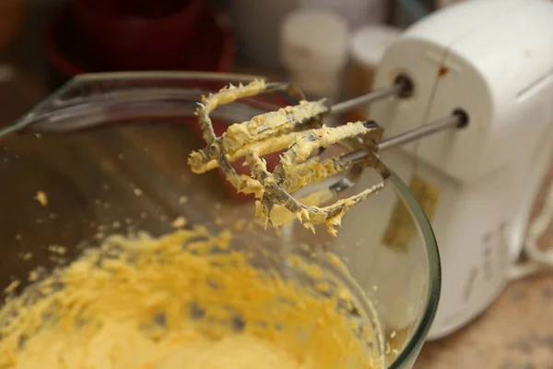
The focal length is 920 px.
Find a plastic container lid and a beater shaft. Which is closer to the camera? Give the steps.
Plastic container lid: pixel (314, 41), depth ≈ 79.5 cm
Beater shaft: pixel (411, 136), depth ≈ 54.7 cm
Depths: 54.7 < 79.5
Closer: beater shaft
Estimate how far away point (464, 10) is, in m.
0.60
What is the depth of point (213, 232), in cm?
67.3
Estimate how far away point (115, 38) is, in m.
0.77
